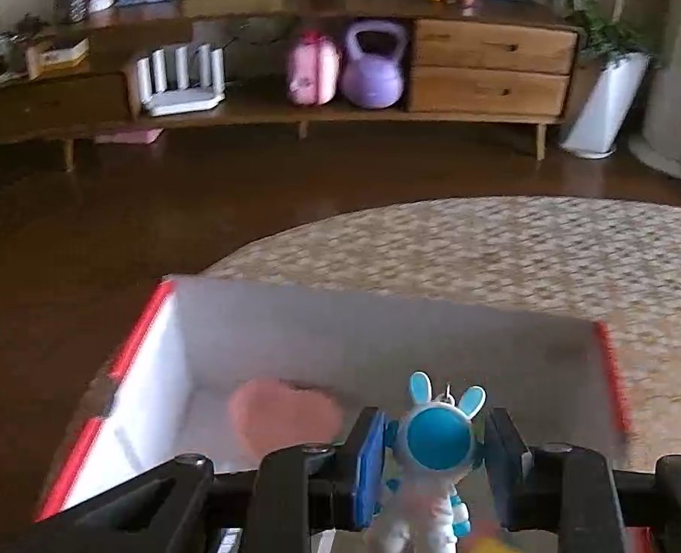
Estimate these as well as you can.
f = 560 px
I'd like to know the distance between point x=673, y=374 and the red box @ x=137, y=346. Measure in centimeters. 42.4
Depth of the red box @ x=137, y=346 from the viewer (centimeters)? 31.9
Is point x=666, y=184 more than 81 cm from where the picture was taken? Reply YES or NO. YES
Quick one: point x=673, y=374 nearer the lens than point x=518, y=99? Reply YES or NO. YES
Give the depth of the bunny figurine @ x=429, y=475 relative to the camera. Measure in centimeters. 14.3
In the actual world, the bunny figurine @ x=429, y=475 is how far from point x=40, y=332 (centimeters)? 129.9
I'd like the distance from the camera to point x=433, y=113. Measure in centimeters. 168.2
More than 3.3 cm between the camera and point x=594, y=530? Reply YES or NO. YES
